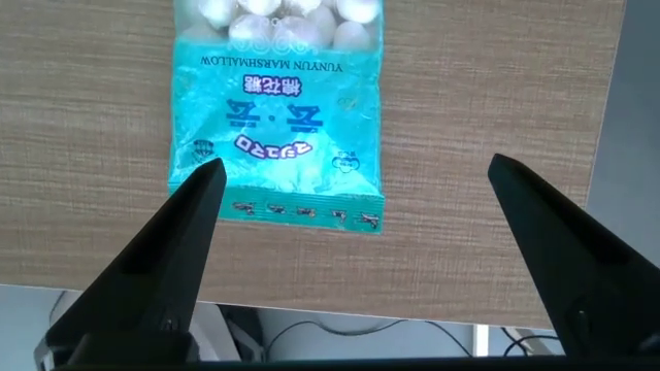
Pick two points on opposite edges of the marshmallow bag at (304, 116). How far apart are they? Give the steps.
True size: about 12.4 cm
Edge pixels: (172, 116), (380, 116)
Size in the image = 380 - 172 = 208 px
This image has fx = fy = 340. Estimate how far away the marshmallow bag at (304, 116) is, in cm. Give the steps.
Depth = focal length * true size / size in the image = 340 * 12.4 / 208 = 20.3 cm
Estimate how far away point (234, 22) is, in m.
0.188
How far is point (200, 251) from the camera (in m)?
0.096
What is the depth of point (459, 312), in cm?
23.9
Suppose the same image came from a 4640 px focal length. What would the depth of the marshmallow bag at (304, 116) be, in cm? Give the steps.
Depth = focal length * true size / size in the image = 4640 * 12.4 / 208 = 276.6 cm
